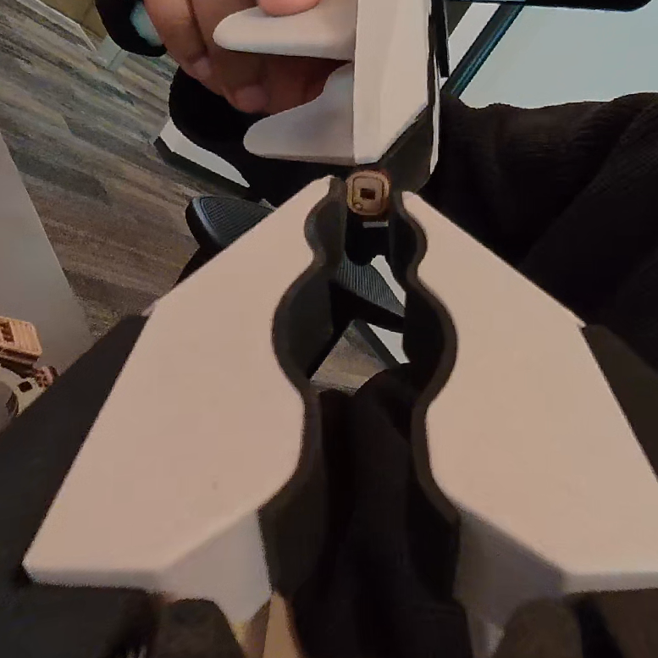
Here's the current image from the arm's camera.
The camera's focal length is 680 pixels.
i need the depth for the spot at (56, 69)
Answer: The camera is 322.5 cm from the spot at (56, 69).
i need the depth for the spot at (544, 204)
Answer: The camera is 40.8 cm from the spot at (544, 204).
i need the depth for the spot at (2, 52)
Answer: The camera is 289.6 cm from the spot at (2, 52).
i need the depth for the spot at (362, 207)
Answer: The camera is 13.4 cm from the spot at (362, 207).
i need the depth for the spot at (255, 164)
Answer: The camera is 38.3 cm from the spot at (255, 164).
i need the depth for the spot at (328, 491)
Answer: The camera is 36.2 cm from the spot at (328, 491).
